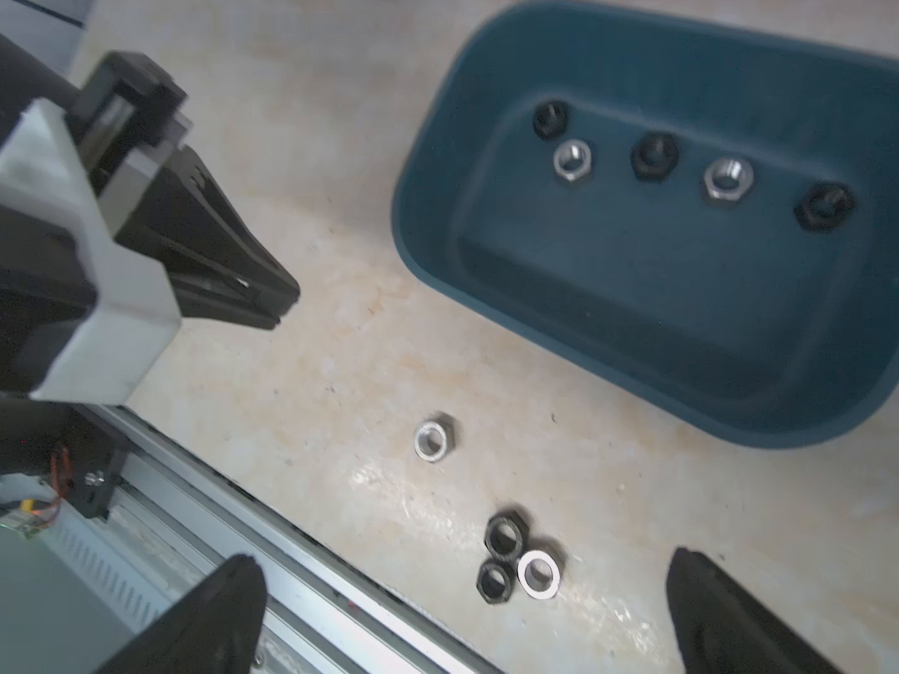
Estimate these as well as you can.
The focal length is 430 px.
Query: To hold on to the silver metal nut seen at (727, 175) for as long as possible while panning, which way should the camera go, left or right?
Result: right
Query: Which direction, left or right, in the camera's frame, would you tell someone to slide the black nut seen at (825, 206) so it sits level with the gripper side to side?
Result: left
